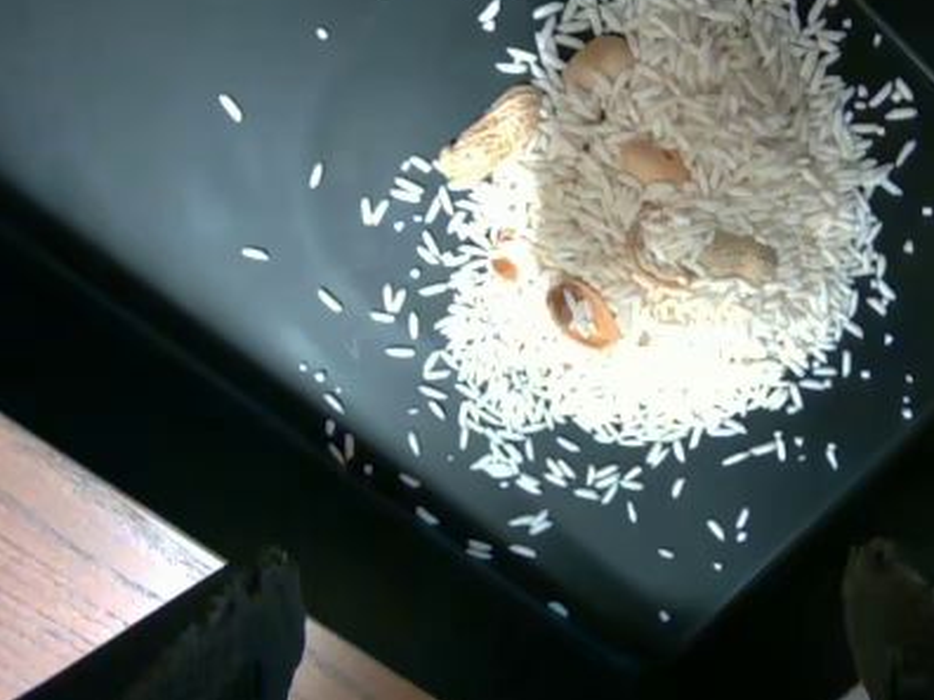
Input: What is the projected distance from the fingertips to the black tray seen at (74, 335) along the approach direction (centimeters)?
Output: 8.3
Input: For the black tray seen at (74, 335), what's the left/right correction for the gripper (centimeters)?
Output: 11.3 to the left
